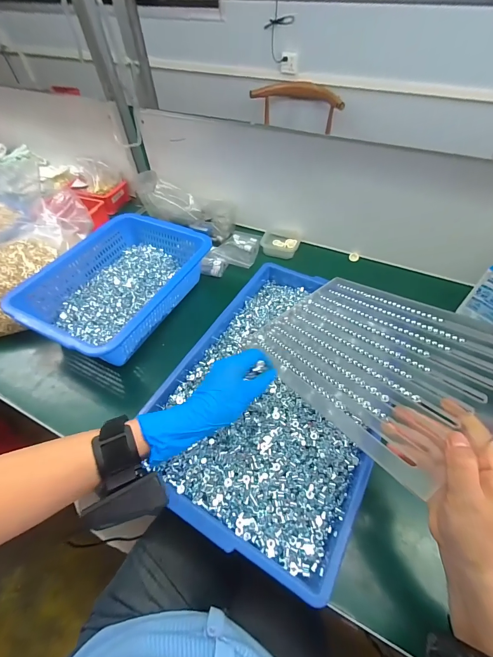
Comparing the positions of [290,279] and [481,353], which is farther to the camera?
[290,279]

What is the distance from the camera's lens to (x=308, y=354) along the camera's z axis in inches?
16.55

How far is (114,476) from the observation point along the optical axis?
280 mm

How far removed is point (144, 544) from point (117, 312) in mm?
369

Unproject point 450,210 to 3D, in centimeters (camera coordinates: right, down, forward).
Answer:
(52.1, -30.3, 77.8)

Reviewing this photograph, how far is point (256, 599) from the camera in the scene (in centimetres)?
42.4

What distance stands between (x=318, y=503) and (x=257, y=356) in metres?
0.18

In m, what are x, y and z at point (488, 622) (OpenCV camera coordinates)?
(0.188, 0.229, 0.237)

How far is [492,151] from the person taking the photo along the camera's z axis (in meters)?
1.62

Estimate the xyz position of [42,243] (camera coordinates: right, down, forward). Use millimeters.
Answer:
(-394, -165, 590)

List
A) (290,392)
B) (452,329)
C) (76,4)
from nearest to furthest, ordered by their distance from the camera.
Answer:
(452,329)
(290,392)
(76,4)

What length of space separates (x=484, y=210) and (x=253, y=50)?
5.440 feet

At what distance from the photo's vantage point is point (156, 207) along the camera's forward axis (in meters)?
0.69

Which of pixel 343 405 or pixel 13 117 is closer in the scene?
pixel 343 405

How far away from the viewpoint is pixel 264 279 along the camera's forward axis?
602mm

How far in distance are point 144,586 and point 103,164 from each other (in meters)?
0.89

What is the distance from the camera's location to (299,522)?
0.35 meters

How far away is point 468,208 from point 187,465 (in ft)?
2.81

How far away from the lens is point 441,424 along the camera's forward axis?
285 mm

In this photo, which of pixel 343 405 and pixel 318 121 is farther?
pixel 318 121

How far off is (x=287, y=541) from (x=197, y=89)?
7.378ft

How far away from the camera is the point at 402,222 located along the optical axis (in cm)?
86.3

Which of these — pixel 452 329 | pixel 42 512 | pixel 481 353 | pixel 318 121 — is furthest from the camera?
pixel 318 121
